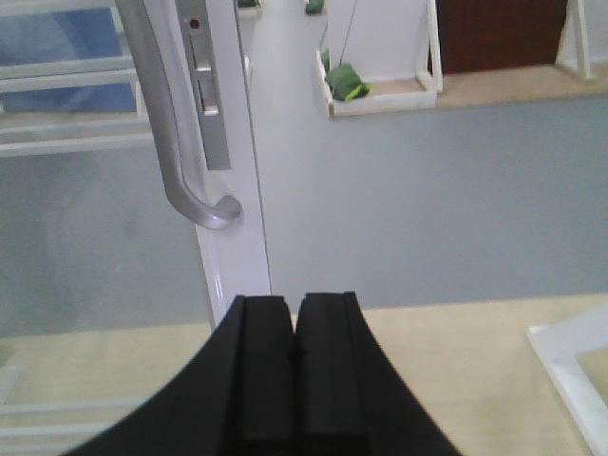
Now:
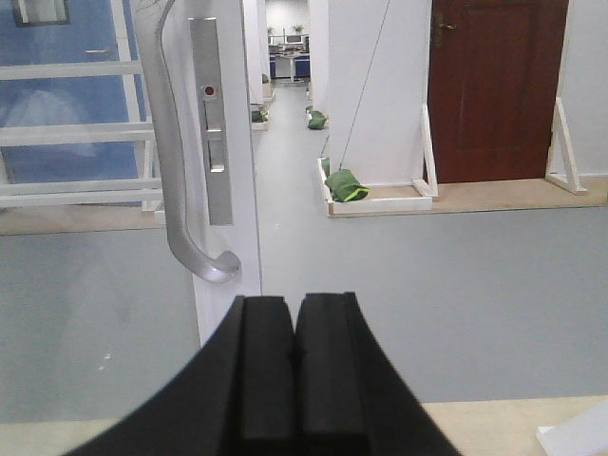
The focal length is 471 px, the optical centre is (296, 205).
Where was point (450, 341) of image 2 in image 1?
[449, 241]
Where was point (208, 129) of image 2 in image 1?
[197, 68]
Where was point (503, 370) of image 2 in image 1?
[499, 267]
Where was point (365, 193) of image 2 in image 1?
[366, 90]
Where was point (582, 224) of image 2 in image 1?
[590, 115]
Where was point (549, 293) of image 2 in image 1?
[550, 189]
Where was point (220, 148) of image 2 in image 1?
[212, 88]
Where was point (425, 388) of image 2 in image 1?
[423, 287]
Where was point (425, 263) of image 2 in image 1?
[427, 163]
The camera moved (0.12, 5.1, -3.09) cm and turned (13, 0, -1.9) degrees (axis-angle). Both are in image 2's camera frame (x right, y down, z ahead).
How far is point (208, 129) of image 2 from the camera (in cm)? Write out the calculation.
Same point in image 1: (197, 68)
Lens distortion: small
Corrected for the turn = (197, 68) rotated by (-13, 0, 1.9) degrees = (204, 175)
Shift in y = 175 − 129 = 46 px
Pixels from centre = 175 − 205 = -30 px
Depth = (focal length × move down − pixels from centre × move ahead) ÷ shift = (471 × 5.1 − (-30) × (-3.09)) ÷ 46 = (2402.1 − 92.7) ÷ 46 = 2309.4 ÷ 46 = 50.2 cm
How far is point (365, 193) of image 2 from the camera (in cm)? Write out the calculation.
Same point in image 1: (366, 90)
Lens distortion: small
Corrected for the turn = (366, 90) rotated by (-13, 0, 1.9) degrees = (366, 201)
Shift in y = 201 − 193 = 8 px, too small to triangulate
Depth by eye ≈ 274.7 cm
